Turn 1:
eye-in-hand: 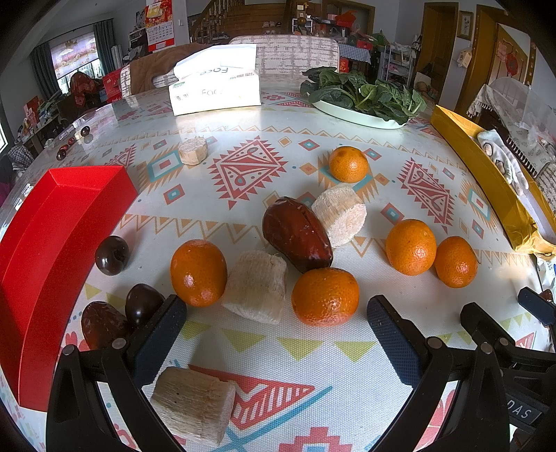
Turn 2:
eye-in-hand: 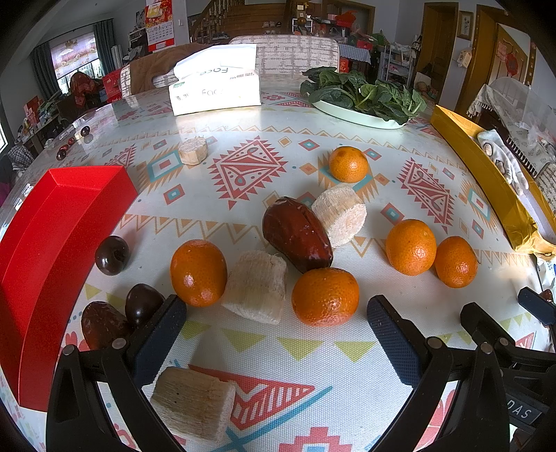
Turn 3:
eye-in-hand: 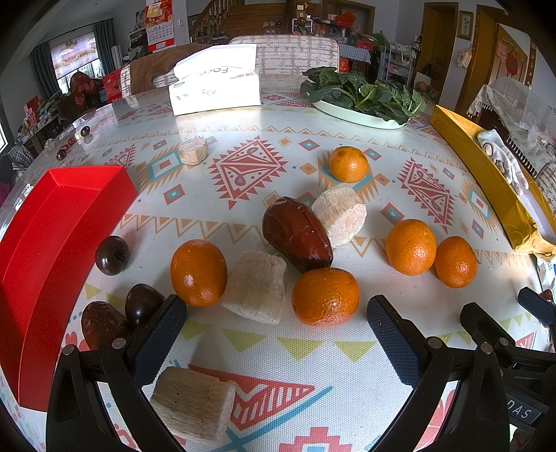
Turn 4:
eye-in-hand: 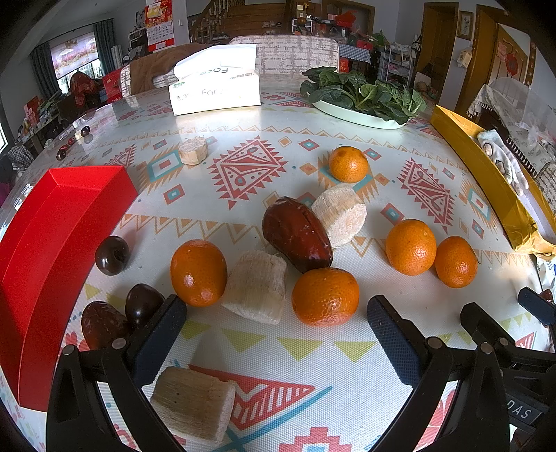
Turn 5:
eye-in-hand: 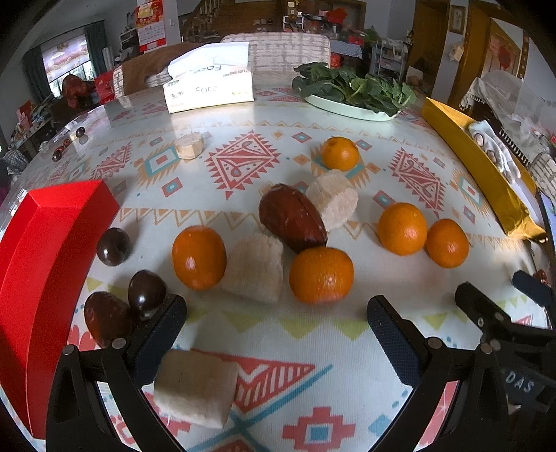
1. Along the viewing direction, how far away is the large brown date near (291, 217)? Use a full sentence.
Seen from the camera, the large brown date near (291, 217) lies at a depth of 11.3 centimeters.
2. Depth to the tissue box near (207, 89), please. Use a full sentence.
The range from the camera to the tissue box near (207, 89) is 24.3 centimeters.
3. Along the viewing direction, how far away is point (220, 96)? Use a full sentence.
The estimated depth of point (220, 96) from the camera is 25.6 centimeters.
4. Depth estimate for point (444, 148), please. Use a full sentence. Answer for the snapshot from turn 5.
The z-distance from the camera to point (444, 148) is 22.8 centimeters.
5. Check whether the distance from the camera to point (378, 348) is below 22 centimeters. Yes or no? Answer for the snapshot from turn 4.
yes
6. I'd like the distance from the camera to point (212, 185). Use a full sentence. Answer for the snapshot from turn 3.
Point (212, 185) appears at a camera distance of 16.8 centimeters.
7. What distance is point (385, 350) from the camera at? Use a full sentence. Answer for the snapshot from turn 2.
The distance from the camera to point (385, 350) comes out to 8.1 centimeters.
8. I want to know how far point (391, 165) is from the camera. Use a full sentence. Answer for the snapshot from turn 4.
The camera sees point (391, 165) at a depth of 19.0 centimeters.
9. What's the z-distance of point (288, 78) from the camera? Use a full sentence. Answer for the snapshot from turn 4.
Point (288, 78) has a depth from the camera of 39.2 centimeters.
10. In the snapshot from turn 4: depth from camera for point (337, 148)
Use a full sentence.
The distance between the lens and point (337, 148) is 15.5 centimeters.
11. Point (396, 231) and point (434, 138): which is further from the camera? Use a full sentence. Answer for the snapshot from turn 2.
Between point (396, 231) and point (434, 138), the more distant from the lens is point (434, 138).
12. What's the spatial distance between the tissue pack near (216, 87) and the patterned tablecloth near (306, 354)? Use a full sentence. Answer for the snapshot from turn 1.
The vector from the tissue pack near (216, 87) to the patterned tablecloth near (306, 354) has a length of 31.7 centimeters.
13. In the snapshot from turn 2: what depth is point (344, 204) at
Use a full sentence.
From the look of it, point (344, 204) is 11.3 centimeters from the camera.
